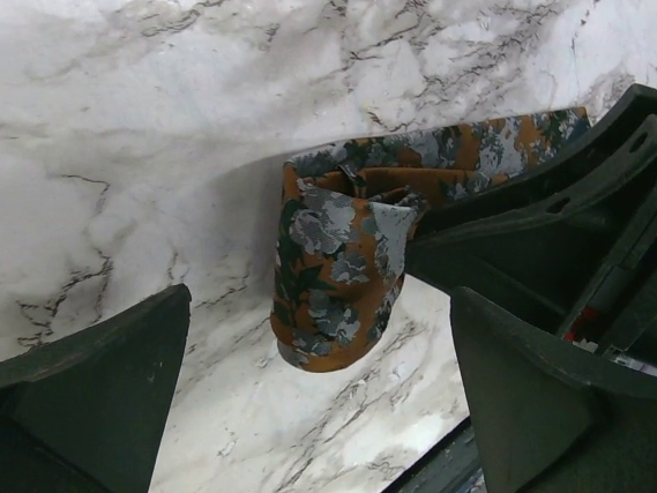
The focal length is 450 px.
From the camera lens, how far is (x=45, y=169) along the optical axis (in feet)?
0.467

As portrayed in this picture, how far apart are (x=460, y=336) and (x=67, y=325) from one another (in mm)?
133

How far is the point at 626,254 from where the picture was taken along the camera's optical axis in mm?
157

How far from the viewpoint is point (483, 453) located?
0.115 meters

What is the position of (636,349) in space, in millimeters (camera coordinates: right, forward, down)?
(129, 185, 43)

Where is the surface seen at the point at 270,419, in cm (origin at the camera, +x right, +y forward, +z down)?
(-2.9, 22.8, 8.7)

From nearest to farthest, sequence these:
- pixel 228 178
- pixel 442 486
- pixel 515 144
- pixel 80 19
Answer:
pixel 80 19
pixel 228 178
pixel 515 144
pixel 442 486

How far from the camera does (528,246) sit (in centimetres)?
18.4

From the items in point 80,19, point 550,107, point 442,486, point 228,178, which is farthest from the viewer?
point 442,486

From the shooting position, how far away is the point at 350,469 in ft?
0.911

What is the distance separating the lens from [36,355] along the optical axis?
0.091m

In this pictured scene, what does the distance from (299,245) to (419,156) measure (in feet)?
0.335

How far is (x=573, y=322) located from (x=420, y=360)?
126 mm

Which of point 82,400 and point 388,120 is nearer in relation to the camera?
point 82,400

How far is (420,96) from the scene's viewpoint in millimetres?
228

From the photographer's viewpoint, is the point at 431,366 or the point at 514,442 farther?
the point at 431,366

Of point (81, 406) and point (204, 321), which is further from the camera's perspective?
point (204, 321)

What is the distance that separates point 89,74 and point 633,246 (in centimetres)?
19.0

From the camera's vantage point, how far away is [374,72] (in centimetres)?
20.6

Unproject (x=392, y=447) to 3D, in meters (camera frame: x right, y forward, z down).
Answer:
(0.042, 0.298, 0.132)

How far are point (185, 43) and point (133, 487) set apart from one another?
13.6 cm

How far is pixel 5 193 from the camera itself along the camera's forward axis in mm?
138

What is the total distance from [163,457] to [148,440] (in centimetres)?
9.3
